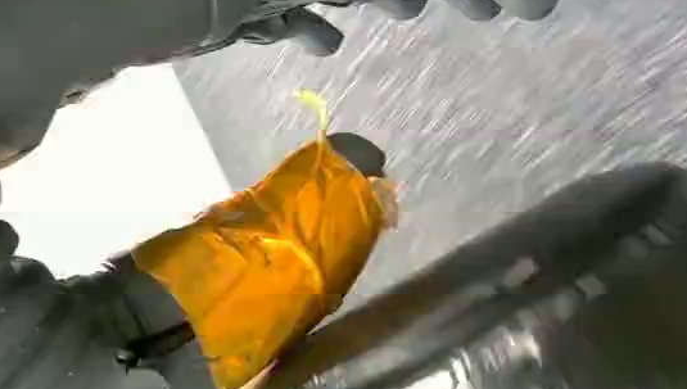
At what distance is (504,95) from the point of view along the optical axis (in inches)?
28.15

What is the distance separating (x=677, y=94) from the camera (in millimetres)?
550

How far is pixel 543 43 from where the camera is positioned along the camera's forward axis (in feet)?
2.13

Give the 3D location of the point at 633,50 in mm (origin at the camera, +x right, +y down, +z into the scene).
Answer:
(322, -160, 572)

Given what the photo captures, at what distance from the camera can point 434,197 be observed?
86.6cm

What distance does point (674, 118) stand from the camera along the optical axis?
0.56 m

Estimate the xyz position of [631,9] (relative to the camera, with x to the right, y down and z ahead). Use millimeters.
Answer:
(314, -203, 562)

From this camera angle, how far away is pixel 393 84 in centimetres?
86.2

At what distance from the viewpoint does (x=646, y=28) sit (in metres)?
0.56

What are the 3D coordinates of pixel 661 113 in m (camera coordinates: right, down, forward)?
(0.352, -0.089, 0.568)

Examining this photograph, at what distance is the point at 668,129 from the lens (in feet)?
1.86

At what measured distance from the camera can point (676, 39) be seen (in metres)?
0.54
